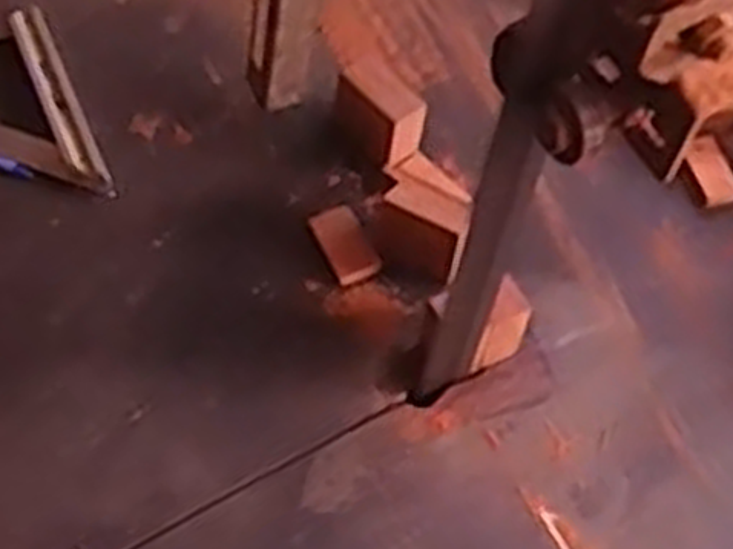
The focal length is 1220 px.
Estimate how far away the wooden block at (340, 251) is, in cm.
83.0
